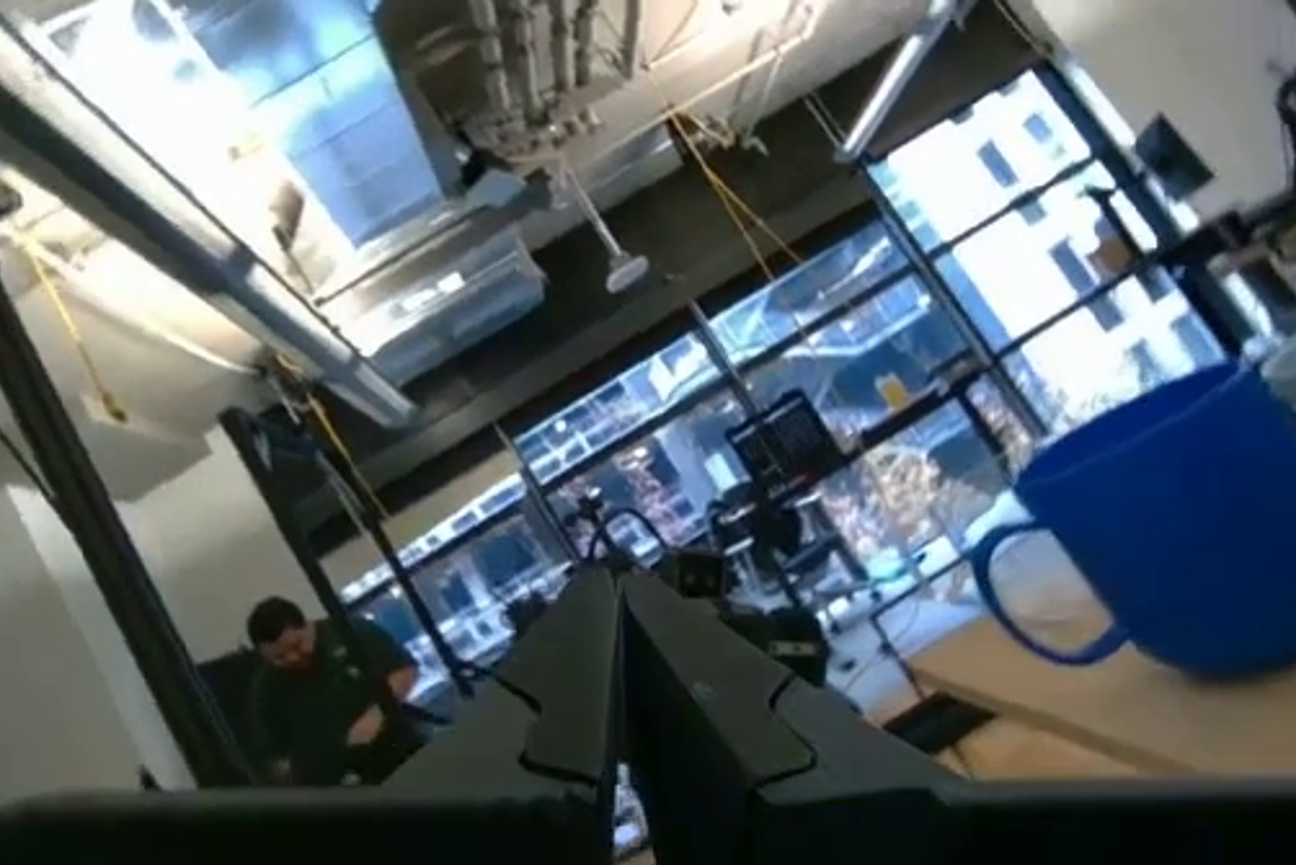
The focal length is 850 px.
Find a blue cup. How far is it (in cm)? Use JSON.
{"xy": [1186, 499], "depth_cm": 27.2}
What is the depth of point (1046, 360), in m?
4.369
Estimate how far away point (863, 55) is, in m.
4.636
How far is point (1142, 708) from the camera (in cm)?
30.4
